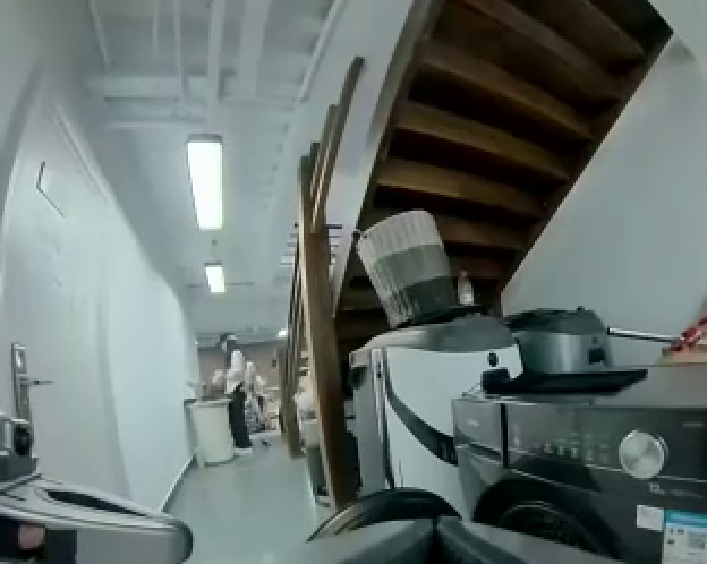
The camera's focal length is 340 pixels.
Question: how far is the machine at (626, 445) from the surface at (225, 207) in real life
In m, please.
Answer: 3.416

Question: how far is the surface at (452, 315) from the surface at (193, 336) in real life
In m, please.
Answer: 4.079

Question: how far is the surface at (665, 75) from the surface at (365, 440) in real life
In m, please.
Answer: 2.416

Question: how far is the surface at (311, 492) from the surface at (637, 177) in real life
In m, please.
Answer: 3.085

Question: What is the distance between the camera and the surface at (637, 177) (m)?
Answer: 1.452

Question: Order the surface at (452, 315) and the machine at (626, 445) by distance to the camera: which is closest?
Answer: machine at (626, 445)

